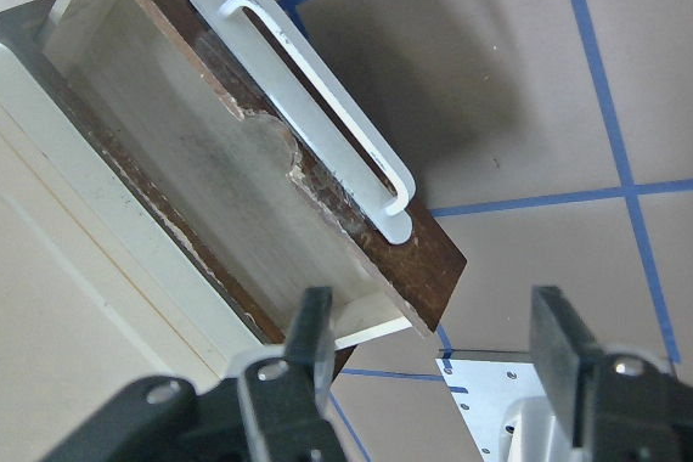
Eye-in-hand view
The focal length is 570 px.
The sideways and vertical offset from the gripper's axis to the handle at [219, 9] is 0.116 m to the left and 0.093 m up.
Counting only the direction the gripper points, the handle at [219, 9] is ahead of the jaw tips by 0.191 m.
